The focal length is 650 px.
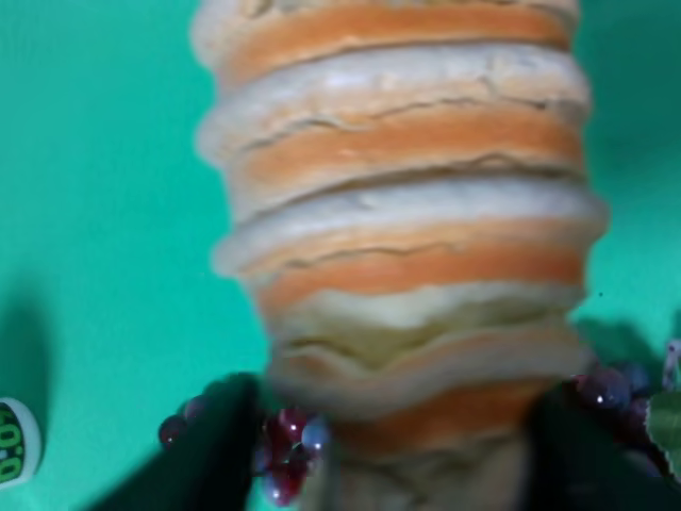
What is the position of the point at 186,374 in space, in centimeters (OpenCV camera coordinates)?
(-8.1, 6.5, 34.6)

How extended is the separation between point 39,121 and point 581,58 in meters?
0.303

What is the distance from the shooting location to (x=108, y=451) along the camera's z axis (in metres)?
0.363

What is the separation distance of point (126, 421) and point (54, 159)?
158mm

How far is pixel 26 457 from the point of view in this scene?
1.220 feet

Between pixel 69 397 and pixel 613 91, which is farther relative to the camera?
pixel 69 397

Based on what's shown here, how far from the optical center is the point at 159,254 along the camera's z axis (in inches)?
13.98

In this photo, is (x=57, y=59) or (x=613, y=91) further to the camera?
(x=57, y=59)

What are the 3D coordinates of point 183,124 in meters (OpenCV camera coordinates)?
(-0.084, -0.069, 0.352)

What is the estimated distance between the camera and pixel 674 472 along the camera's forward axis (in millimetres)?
221

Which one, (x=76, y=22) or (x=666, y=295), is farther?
(x=76, y=22)

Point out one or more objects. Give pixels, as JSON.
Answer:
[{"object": "loaf", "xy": [404, 234]}]

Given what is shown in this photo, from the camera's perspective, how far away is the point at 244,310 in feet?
1.095

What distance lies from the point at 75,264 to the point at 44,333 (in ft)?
0.151

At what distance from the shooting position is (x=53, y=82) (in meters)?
0.387

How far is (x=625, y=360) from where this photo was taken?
260 millimetres

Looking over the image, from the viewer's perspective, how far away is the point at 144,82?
1.189ft

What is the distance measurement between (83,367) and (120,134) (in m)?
0.134
